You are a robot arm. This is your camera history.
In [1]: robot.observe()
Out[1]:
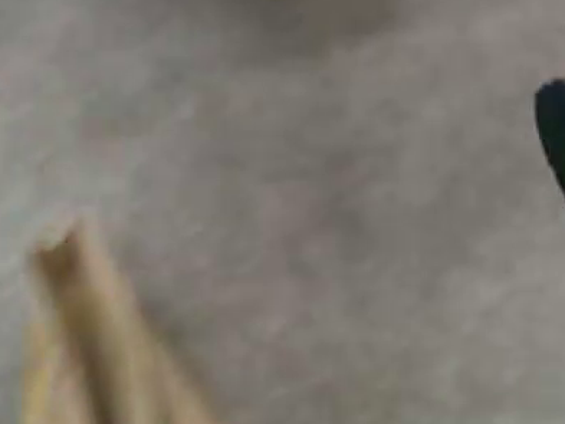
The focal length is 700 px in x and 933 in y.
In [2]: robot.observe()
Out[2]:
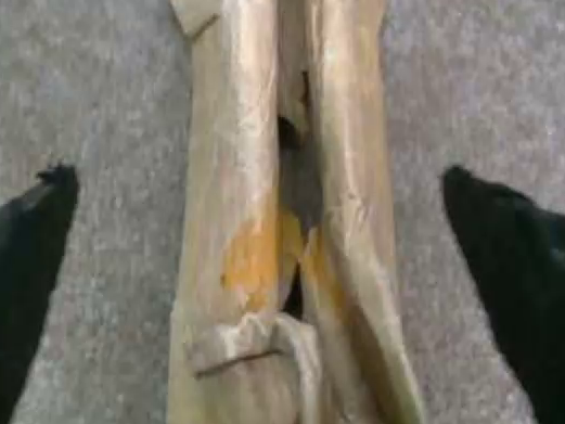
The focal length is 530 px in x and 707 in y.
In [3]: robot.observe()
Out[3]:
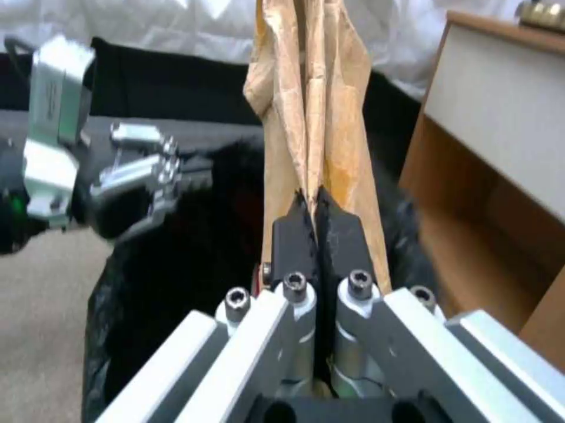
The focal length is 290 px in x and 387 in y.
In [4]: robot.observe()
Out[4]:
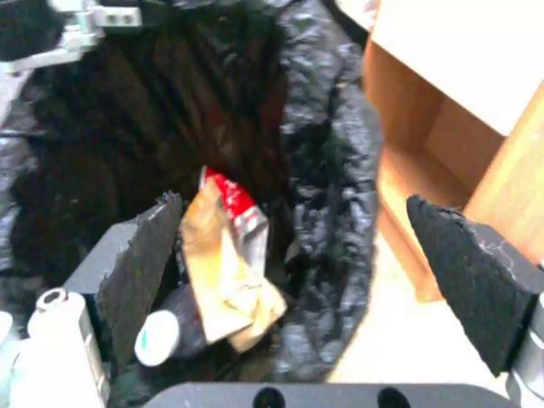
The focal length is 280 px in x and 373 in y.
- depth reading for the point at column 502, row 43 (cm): 40.4
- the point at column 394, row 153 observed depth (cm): 72.3
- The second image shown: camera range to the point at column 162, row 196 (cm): 16.1
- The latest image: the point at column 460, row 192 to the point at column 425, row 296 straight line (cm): 24.9
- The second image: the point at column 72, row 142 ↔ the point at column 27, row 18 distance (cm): 4.0
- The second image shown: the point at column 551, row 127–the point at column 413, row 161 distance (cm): 5.2
